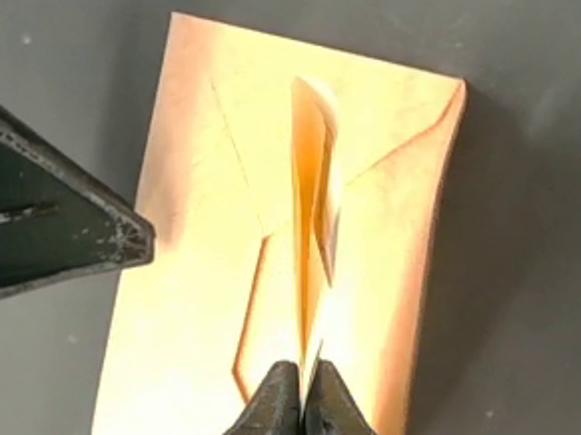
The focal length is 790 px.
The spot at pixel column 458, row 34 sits 207 millimeters from the camera.
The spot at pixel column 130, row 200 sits 286 millimeters from the camera.
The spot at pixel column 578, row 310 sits 189 millimeters from the camera.
